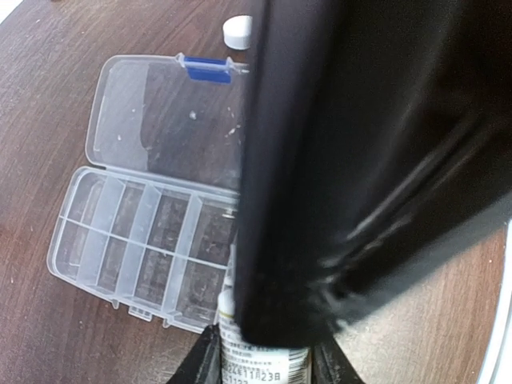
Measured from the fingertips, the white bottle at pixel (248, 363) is 2.3 cm away.
